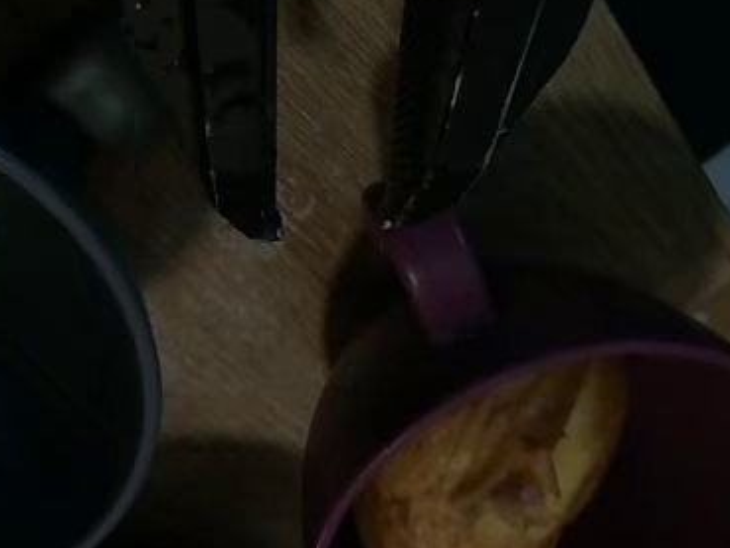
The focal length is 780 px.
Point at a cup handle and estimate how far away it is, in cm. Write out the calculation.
Position in the image: (430, 254)
Edge pixels: (397, 273), (466, 238)
Size in the image = √((466 − 397)² + (273 − 238)²) = 77 px
Actual size ≈ 1.3 cm
Depth = focal length × actual size ÷ size in the image = 780 × 1.3 ÷ 77 = 13.2 cm
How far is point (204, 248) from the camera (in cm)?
18.1
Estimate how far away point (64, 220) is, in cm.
9.1
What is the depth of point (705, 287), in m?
0.21
